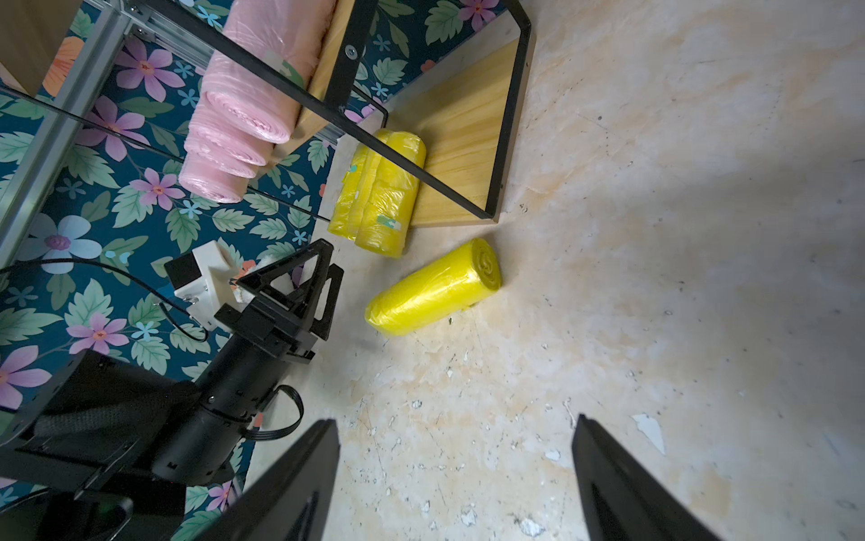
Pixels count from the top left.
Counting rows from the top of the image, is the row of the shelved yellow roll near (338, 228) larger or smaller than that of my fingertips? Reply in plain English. The row number is smaller for the shelved yellow roll near (338, 228).
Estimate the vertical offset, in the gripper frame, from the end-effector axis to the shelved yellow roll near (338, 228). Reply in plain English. The up/down move of the end effector in its own frame that lines it up with the shelved yellow roll near (338, 228) is 0.061 meters down.
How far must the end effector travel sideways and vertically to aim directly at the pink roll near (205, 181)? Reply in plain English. To line the gripper up with the pink roll near (205, 181), it should move 0.225 meters to the left and 0.027 meters up.
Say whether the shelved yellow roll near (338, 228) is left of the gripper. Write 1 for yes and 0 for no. 1
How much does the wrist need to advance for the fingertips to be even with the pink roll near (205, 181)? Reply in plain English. Projected onto the approach axis, the distance from the fingertips to the pink roll near (205, 181) comes to 0.216 meters.
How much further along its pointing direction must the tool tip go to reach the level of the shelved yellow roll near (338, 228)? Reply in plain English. Ignoring sideways offset, the shelved yellow roll near (338, 228) is ahead of the fingertips along the tool axis by 0.340 meters.
